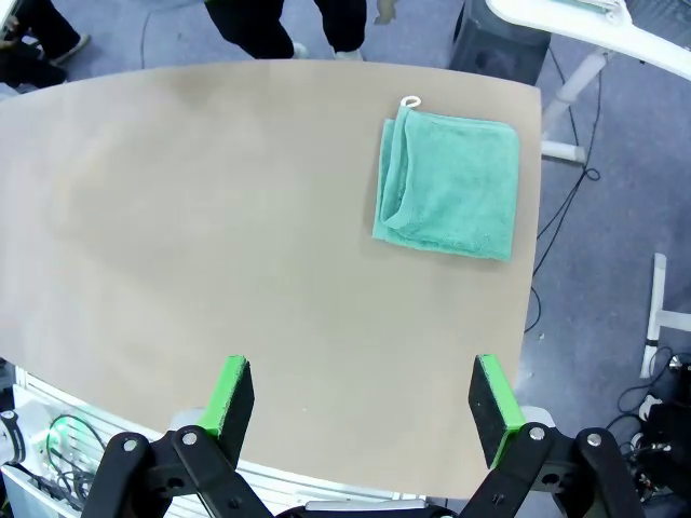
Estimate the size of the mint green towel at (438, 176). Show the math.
Physical size ≈ 17.9 cm
Endpoints: (378, 170), (517, 185)
Size in the image = sqrt((517 - 378)^2 + (185 - 170)^2) = 140 px
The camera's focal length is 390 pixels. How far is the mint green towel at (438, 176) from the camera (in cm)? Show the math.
Depth = focal length * physical size / size in the image = 390 * 17.9 / 140 = 49.9 cm
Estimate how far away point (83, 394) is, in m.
0.563
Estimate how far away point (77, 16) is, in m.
1.697
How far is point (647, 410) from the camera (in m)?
1.159
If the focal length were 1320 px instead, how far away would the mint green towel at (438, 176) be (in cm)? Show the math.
Depth = focal length * physical size / size in the image = 1320 * 17.9 / 140 = 168.8 cm
